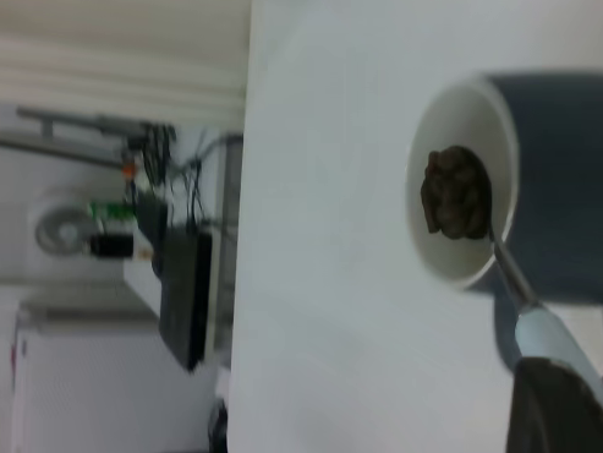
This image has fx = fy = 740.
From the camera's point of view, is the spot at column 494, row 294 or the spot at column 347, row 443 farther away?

The spot at column 347, row 443

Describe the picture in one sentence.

A utensil with a light handle reaches into a dark cup with a pale inside holding a brown lumpy item, on a white surface, with cluttered equipment blurred in the background.

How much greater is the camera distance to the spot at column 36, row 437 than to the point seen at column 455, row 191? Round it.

About 2.1 m

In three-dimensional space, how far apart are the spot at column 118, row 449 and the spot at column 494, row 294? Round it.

About 2.4 m

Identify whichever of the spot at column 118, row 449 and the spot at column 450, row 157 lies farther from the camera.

The spot at column 118, row 449

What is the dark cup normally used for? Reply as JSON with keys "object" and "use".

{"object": "cup", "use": "holding drinks"}

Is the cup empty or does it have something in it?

It has something in it

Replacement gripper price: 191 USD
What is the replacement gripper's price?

191 USD

